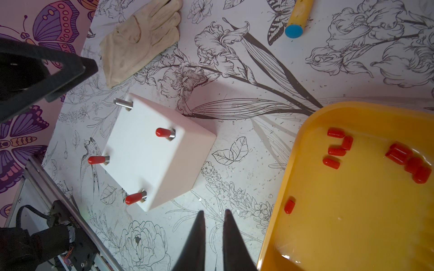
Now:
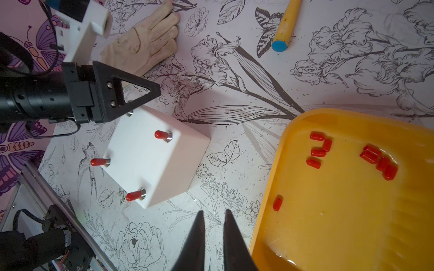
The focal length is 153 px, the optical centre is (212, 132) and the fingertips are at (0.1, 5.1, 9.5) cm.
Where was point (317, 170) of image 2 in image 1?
[335, 171]
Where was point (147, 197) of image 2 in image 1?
[148, 199]
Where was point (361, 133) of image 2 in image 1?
[388, 129]
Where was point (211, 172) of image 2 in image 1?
[217, 170]
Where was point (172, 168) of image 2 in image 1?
[175, 167]
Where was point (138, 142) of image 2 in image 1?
[138, 139]
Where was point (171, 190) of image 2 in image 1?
[174, 190]
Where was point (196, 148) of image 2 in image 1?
[201, 145]
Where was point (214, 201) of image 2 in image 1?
[220, 201]
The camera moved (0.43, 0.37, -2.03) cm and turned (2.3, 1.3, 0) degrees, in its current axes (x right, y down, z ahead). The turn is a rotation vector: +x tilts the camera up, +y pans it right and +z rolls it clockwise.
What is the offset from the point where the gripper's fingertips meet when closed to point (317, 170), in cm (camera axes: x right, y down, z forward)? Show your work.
Match in image 1: (335, 171)
Lens distortion: small
Corrected for the turn = (335, 171) rotated by (-2.3, -1.3, 0) degrees = (331, 177)
Disparity in x = 331 - 317 = 14 px
Pixels from centre = 331 - 212 = 119 px
Depth = (focal length · move right - pixels from centre · move ahead) / disparity = (153 · 0.43 - 119 · (-2.03)) / 14 = (65.79 - (-241.57)) / 14 = 307.36 / 14 = 22.0 cm
Right of the camera ≈ 15.2 cm
Down from the camera ≈ 5.1 cm
Offset = (right, down, depth) - fingertips = (15.2, 5.1, 22.0) - (0.1, 5.1, 9.5) = (15.1, 0.0, 12.5) cm
Would closing now pinch that exact spot? no
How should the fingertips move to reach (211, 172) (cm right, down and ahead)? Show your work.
Match in image 1: (217, 170)
Lens distortion: small
Corrected for the turn = (217, 170) rotated by (-2.3, -1.3, 0) degrees = (214, 177)
Disparity in y = 177 - 172 = 5 px, too small to triangulate
Estimated depth ≈ 28.7 cm
Right of the camera ≈ -0.1 cm
Down from the camera ≈ 6.9 cm
Offset = (right, down, depth) - fingertips = (-0.1, 6.9, 28.7) - (0.1, 5.1, 9.5) = (-0.2, 1.8, 19.2) cm
Would closing now pinch that exact spot? no
